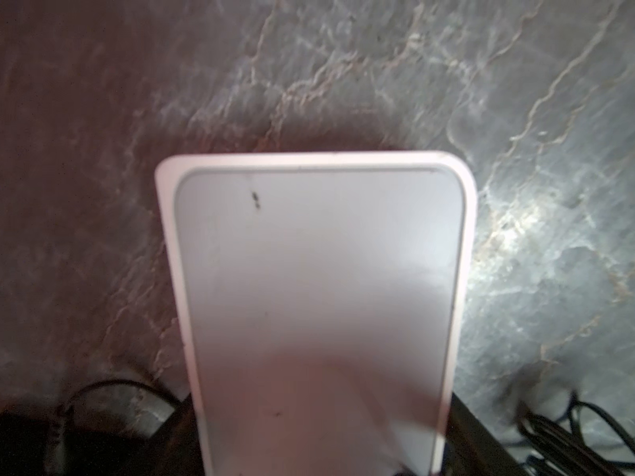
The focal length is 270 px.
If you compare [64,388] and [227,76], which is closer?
[227,76]

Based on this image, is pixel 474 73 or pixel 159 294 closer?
pixel 474 73

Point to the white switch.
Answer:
(316,267)

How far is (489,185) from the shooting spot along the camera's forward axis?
7.8 cm

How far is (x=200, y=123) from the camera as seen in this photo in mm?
76

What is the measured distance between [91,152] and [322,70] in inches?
2.77

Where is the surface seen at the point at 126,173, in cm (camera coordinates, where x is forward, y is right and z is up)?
(8.0, -5.7, 1.8)

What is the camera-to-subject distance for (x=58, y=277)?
3.55 inches

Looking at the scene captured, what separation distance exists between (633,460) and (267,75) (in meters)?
0.18

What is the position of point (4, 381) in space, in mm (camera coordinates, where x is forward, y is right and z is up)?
(102, -119, -51)

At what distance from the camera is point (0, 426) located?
104mm

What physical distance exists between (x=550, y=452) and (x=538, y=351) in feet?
0.12

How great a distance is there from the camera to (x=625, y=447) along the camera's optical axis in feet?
0.33

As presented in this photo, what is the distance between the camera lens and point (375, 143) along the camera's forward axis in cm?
7.6

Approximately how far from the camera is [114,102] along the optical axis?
0.246 feet

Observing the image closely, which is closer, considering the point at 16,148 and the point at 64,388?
the point at 16,148

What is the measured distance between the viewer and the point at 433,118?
74 mm
